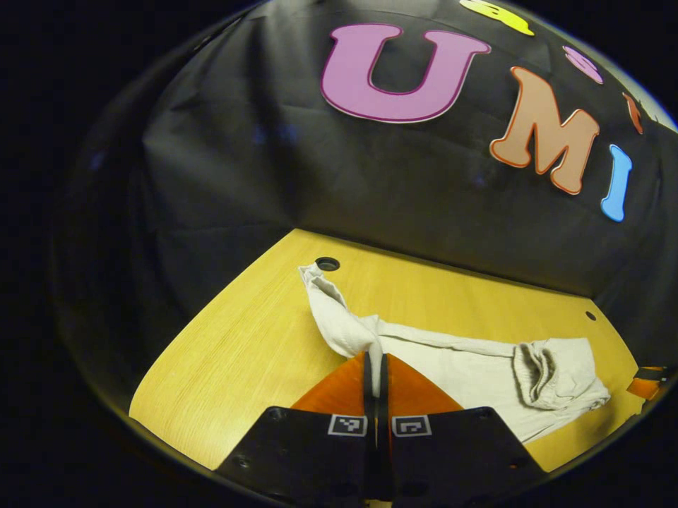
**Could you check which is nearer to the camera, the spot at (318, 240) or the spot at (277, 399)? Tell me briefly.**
The closer one is the spot at (277, 399).

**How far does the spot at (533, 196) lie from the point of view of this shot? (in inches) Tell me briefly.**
Roughly 13.8 inches from the viewpoint.

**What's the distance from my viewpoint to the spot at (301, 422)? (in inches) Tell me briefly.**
The depth is 2.4 inches.

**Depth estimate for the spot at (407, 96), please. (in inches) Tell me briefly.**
Depth: 12.3 inches.

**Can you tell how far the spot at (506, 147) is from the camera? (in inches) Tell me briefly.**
Somewhere near 12.3 inches.

